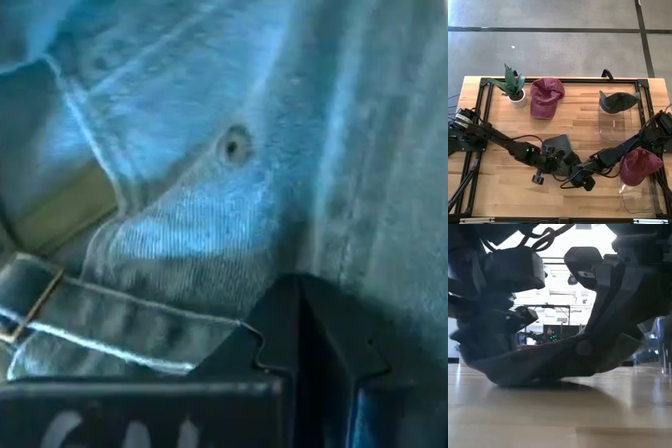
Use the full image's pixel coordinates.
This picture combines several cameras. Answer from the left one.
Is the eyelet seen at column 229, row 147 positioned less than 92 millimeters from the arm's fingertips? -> yes
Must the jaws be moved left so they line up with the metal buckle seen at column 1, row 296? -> yes
